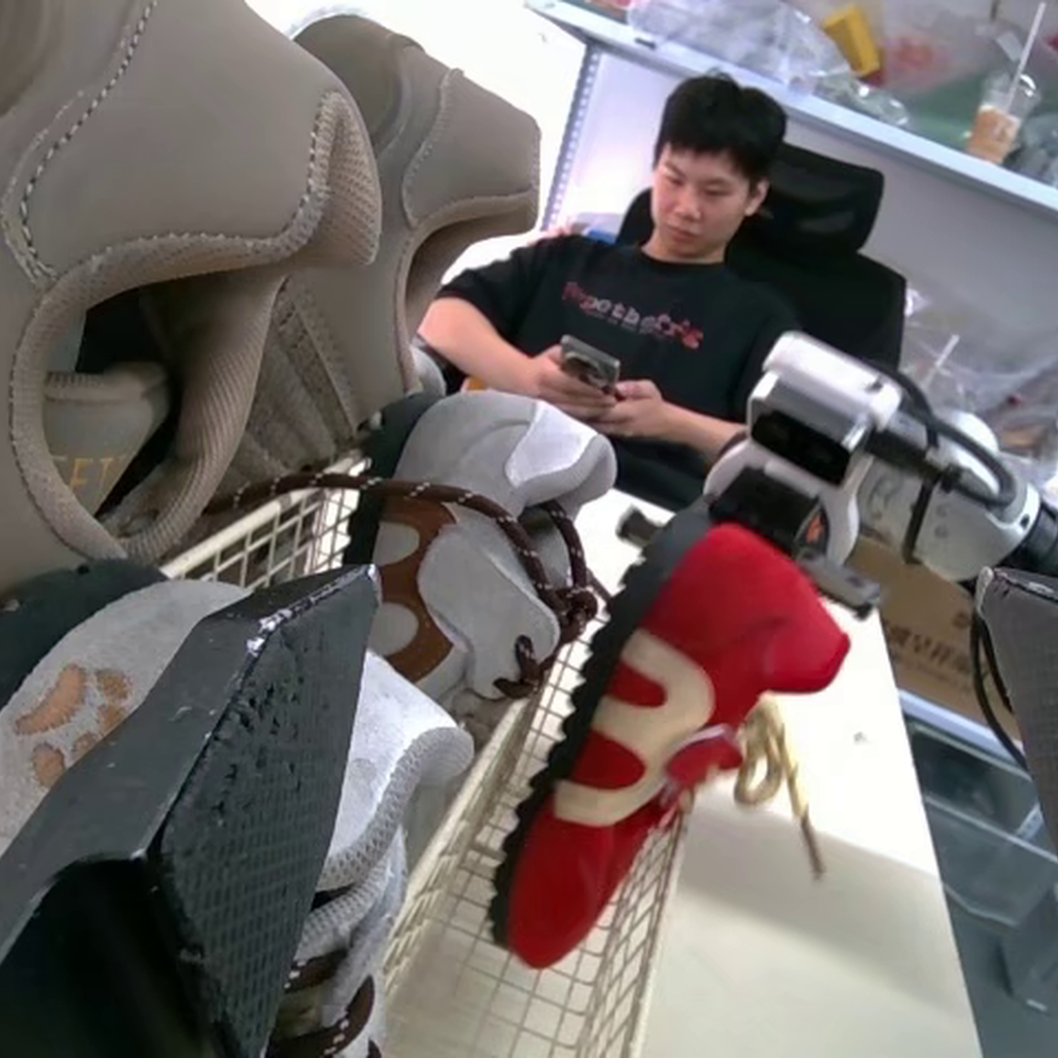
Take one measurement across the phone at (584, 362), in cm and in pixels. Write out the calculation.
Actual size ≈ 7.7 cm
Opposite edges: (560, 350), (618, 379)
Apparent size = √((618 - 560)² + (379 - 350)²) = 65 px
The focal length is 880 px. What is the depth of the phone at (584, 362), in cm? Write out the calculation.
Distance = focal length × actual size / apparent size = 880 × 7.7 / 65 = 104.2 cm
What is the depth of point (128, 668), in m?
0.126
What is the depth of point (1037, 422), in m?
1.572
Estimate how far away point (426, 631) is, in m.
0.236
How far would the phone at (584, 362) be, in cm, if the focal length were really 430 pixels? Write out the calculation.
Distance = focal length × actual size / apparent size = 430 × 7.7 / 65 = 50.9 cm
